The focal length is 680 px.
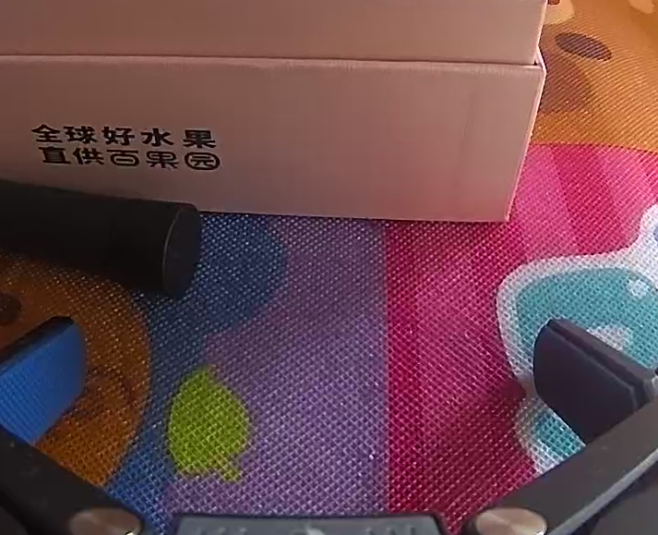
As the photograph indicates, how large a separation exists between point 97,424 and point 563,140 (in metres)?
0.15

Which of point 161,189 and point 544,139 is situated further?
point 544,139

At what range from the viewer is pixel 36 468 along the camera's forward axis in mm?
68

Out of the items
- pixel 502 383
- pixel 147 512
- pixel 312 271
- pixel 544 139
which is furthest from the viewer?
pixel 544 139

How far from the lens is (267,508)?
13.5 cm

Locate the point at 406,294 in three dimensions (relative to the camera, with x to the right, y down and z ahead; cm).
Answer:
(1.9, 0.7, 17.0)

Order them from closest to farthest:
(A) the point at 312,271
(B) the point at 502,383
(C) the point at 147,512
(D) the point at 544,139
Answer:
1. (C) the point at 147,512
2. (B) the point at 502,383
3. (A) the point at 312,271
4. (D) the point at 544,139

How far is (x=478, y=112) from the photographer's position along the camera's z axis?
15.3 centimetres

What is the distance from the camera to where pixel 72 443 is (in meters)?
0.14

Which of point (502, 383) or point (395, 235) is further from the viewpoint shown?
point (395, 235)

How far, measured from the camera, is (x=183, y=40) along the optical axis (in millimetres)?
141

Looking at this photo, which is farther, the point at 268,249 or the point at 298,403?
the point at 268,249

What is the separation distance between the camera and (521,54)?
5.60 inches

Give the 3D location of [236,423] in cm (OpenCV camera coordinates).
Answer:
(-2.0, 3.4, 14.7)

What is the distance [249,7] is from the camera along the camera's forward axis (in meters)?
0.14

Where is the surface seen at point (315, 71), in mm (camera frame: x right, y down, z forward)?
(-3, -42, 145)

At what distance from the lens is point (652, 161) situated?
200 millimetres

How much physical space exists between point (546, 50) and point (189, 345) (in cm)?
16.7

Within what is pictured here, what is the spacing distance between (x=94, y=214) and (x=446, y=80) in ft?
0.29

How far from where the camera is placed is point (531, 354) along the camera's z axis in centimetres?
15.7

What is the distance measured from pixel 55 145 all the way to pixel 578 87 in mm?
169

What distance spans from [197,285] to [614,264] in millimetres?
108

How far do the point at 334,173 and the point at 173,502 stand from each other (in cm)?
8.7
